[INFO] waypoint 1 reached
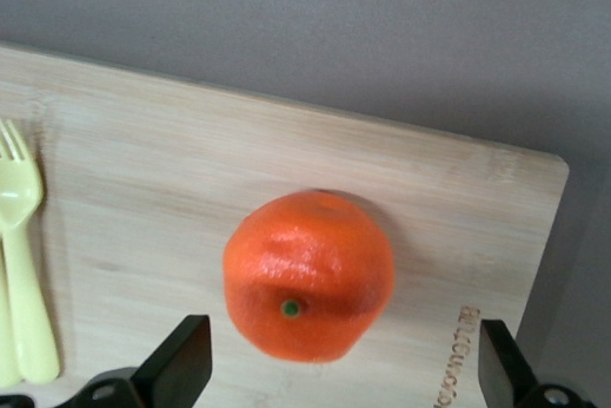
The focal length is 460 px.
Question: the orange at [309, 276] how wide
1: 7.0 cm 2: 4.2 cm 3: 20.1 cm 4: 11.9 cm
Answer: 1: 7.0 cm

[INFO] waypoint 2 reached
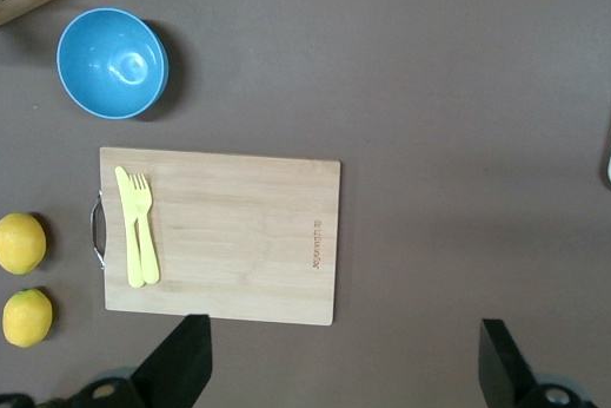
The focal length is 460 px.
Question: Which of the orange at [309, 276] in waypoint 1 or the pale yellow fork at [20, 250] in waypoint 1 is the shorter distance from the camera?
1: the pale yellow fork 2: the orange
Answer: 2: the orange

